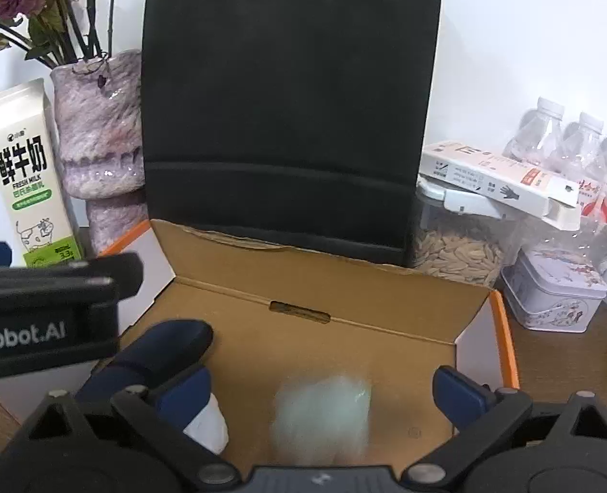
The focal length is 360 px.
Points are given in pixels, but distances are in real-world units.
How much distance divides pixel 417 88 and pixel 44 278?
259 mm

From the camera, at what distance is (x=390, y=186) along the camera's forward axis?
29.1 centimetres

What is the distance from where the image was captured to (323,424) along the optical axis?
9.15 inches

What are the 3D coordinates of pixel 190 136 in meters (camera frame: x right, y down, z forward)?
(-0.103, -0.102, 0.305)

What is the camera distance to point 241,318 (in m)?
0.322

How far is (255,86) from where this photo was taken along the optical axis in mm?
274

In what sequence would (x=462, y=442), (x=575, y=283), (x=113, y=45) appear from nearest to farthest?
(x=462, y=442) < (x=575, y=283) < (x=113, y=45)

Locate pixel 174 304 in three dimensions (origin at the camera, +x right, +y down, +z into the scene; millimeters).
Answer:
(-127, 55, 334)

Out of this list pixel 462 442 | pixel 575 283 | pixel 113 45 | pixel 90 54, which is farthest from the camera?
pixel 113 45

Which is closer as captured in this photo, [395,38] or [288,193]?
[395,38]

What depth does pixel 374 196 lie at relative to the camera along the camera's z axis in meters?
0.299

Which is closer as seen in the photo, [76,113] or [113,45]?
[76,113]

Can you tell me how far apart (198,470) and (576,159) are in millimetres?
465

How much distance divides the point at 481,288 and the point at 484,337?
4.0 centimetres

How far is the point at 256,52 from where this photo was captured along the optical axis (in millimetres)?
259

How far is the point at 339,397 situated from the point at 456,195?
19.4 centimetres

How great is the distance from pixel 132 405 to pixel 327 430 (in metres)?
0.188

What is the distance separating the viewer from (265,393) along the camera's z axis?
0.255 m

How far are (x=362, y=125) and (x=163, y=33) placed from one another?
7.68 inches

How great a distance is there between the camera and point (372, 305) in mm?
304

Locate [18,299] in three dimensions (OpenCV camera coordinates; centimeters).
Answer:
(-8.2, 1.2, 7.7)

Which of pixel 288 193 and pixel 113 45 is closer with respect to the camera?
pixel 288 193

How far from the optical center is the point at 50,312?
8.8 cm
